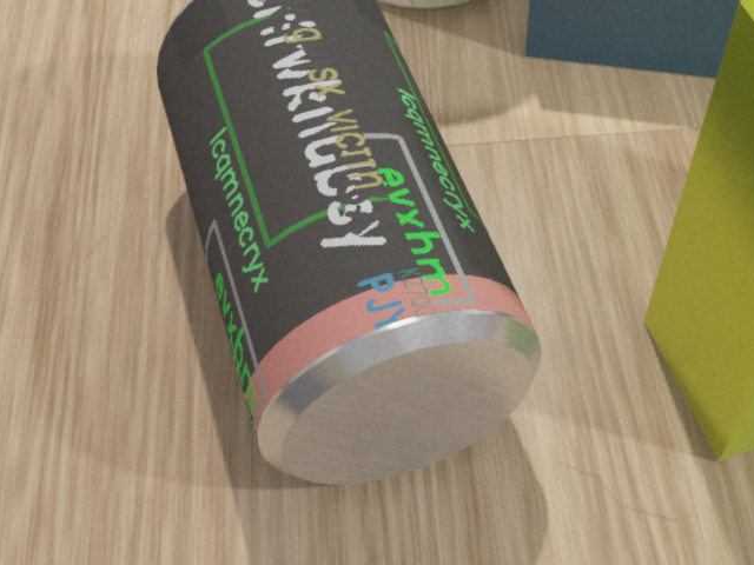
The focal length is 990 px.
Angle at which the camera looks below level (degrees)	56 degrees
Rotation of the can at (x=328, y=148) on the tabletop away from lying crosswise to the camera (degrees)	72 degrees
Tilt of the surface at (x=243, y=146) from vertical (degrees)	60 degrees
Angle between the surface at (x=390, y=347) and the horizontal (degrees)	45 degrees
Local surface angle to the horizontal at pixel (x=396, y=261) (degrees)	10 degrees
